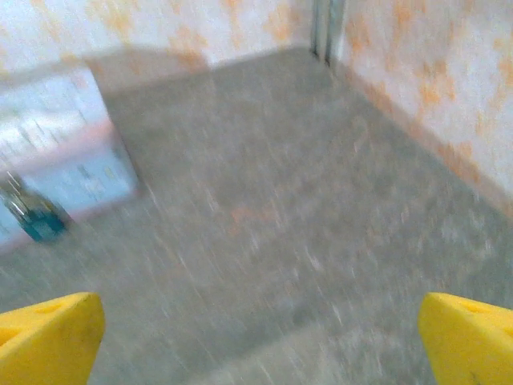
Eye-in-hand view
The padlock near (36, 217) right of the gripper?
No
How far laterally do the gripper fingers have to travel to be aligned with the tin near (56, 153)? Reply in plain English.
The lateral shift required before the jaws line up with the tin near (56, 153) is 15.6 centimeters to the left.
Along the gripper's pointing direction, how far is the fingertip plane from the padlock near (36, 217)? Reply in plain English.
Along the gripper's pointing direction, the padlock near (36, 217) lies ahead of the fingertips by 15.2 centimeters.
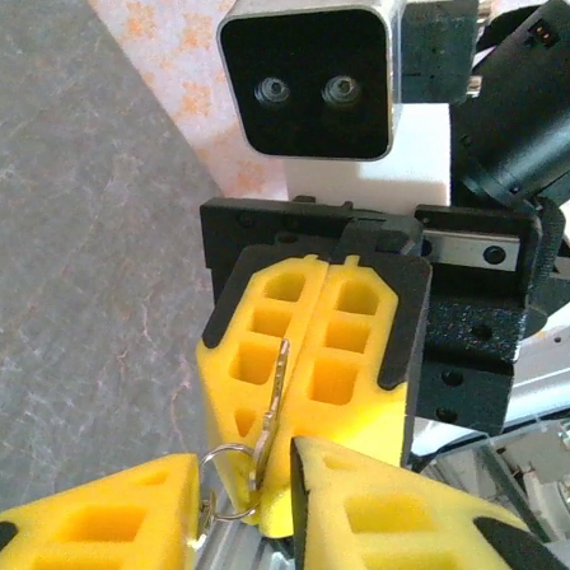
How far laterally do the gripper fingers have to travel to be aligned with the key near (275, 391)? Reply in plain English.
The lateral shift required before the jaws line up with the key near (275, 391) is 0.7 centimeters to the right.
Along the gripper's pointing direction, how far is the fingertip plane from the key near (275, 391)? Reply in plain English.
Along the gripper's pointing direction, the key near (275, 391) lies ahead of the fingertips by 1.8 centimeters.
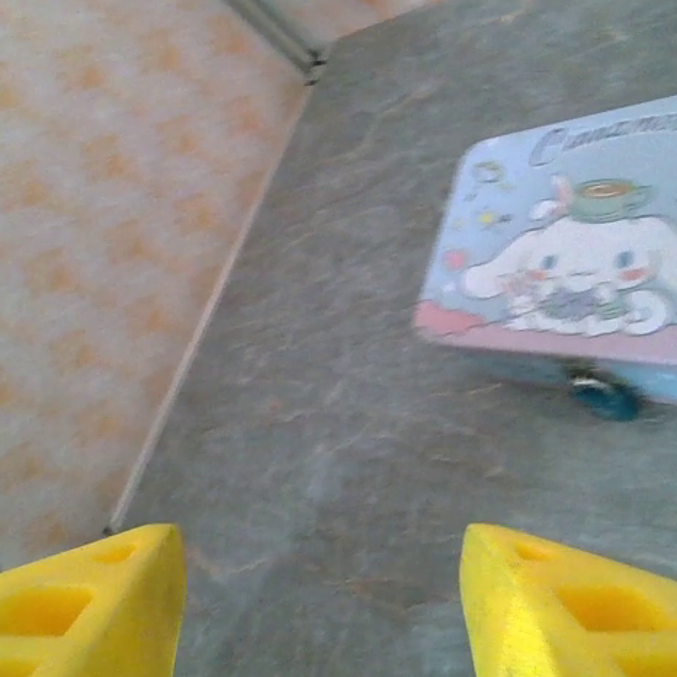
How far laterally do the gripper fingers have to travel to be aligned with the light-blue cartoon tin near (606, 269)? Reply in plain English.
The lateral shift required before the jaws line up with the light-blue cartoon tin near (606, 269) is 12.6 centimeters to the right.
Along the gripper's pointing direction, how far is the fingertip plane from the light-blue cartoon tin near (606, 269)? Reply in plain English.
Along the gripper's pointing direction, the light-blue cartoon tin near (606, 269) lies ahead of the fingertips by 17.0 centimeters.
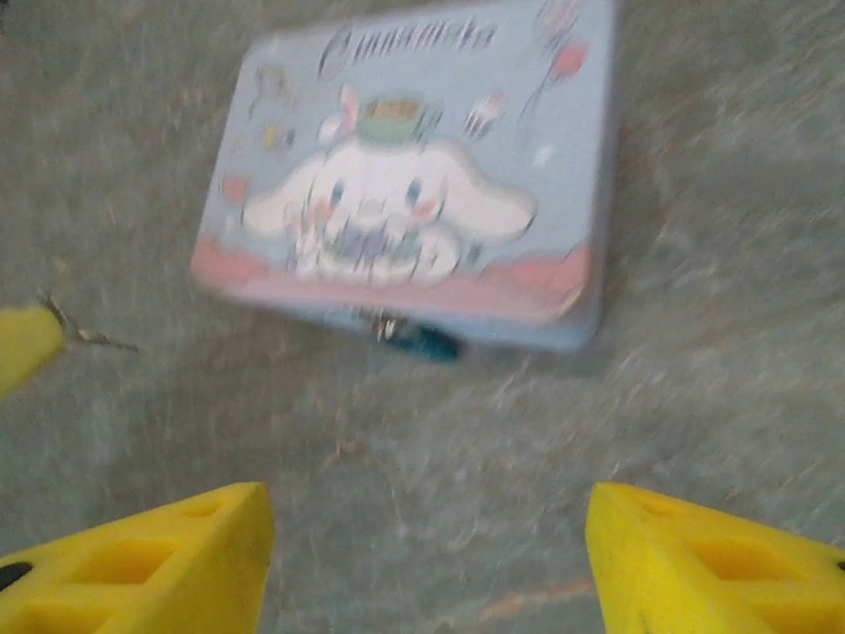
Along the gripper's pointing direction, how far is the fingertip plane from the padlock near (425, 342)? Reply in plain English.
Along the gripper's pointing direction, the padlock near (425, 342) lies ahead of the fingertips by 14.4 centimeters.
